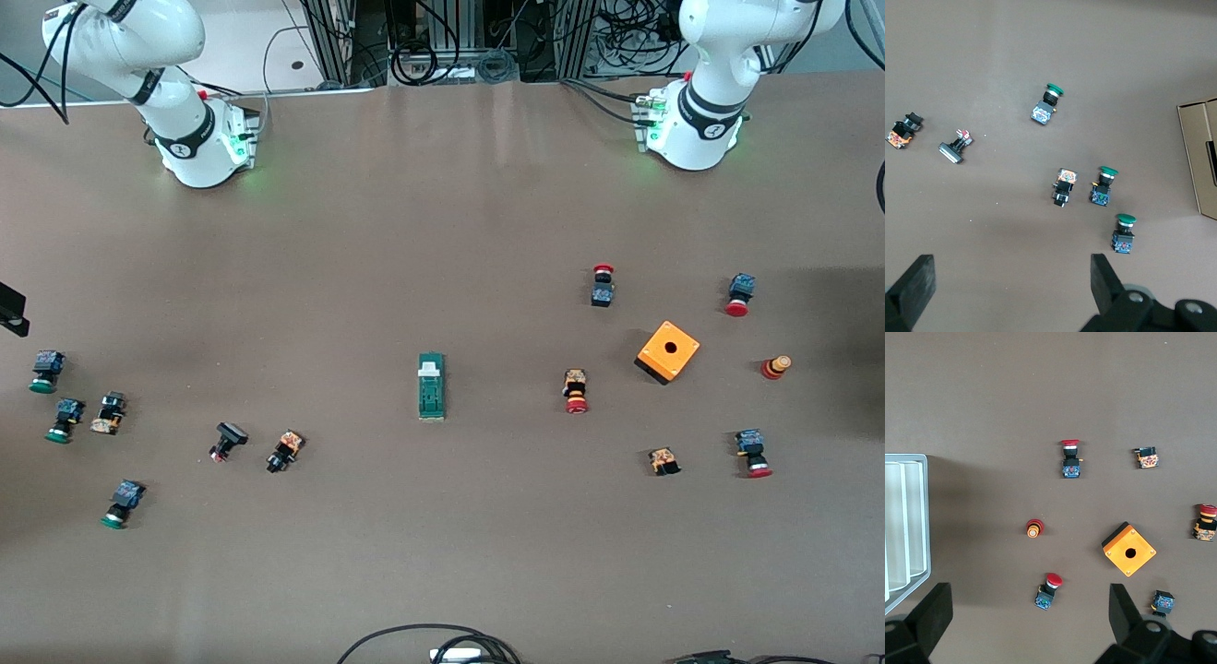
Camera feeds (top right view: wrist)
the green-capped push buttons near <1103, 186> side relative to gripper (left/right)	right
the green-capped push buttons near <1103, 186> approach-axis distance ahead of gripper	38.6 centimetres
